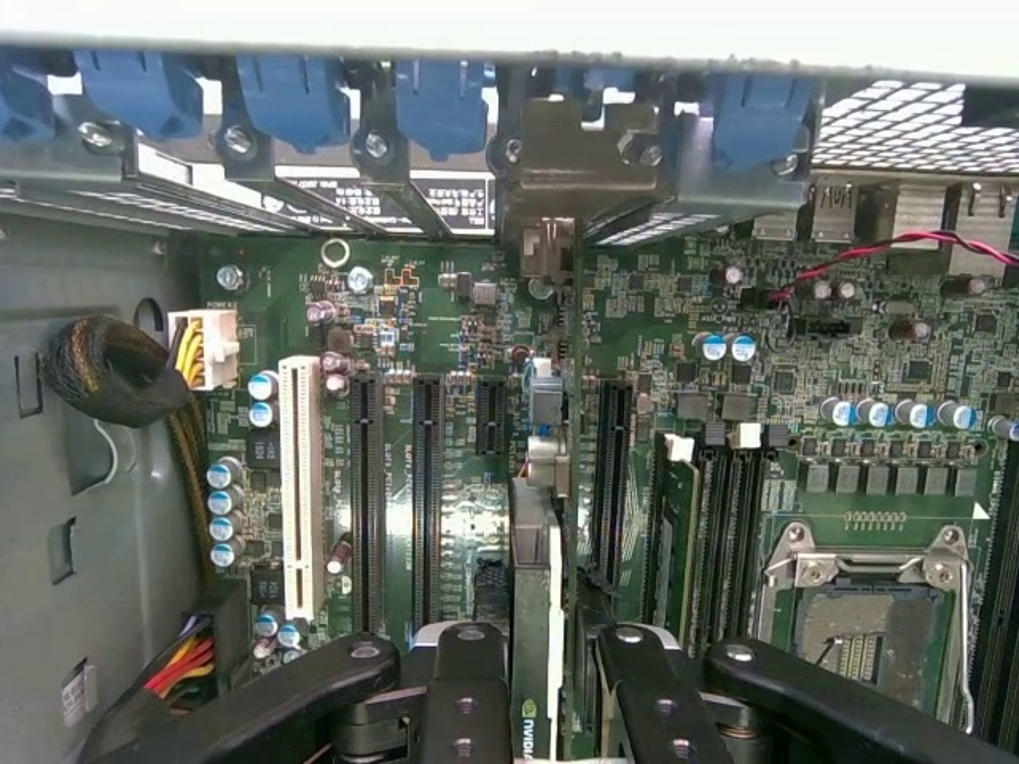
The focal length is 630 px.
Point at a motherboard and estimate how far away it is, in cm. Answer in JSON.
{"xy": [454, 319], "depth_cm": 20.5}
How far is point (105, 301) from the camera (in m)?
0.165
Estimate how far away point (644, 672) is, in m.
0.093
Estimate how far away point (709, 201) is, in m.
0.096
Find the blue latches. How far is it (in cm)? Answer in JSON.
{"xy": [288, 88], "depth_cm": 7.8}
